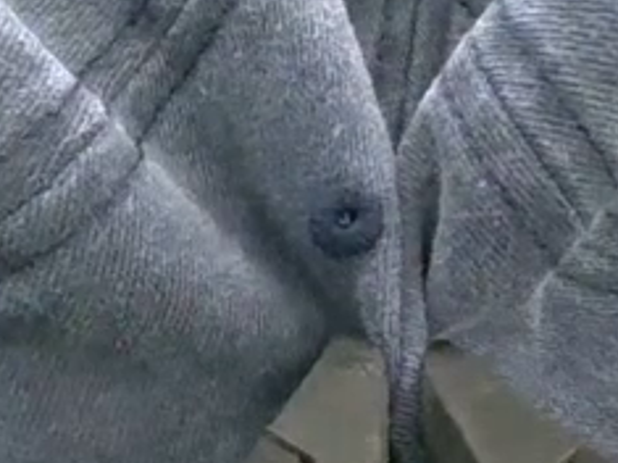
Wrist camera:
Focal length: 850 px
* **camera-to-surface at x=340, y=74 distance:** 110 millimeters
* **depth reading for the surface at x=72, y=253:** 105 millimeters
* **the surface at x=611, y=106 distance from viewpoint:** 103 millimeters
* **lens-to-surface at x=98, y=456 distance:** 108 millimeters
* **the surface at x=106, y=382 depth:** 107 millimeters
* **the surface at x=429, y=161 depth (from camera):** 113 millimeters
